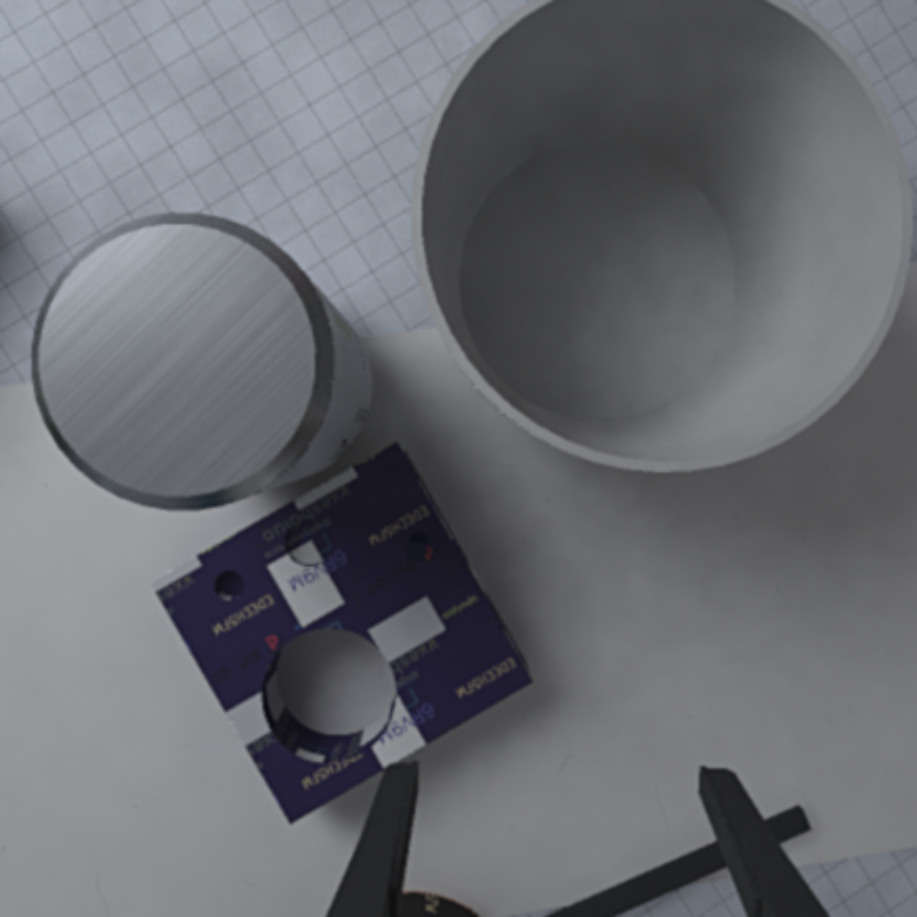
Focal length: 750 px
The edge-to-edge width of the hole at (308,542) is 1.7 centimeters.
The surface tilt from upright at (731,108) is 8°.
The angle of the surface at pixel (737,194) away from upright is 10°.
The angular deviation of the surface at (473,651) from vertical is 90°.
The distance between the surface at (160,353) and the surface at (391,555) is 11.8 centimeters.
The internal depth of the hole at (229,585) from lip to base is 0.5 centimeters.
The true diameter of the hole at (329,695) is 4.8 centimeters.
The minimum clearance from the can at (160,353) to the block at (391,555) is 0.5 centimeters.
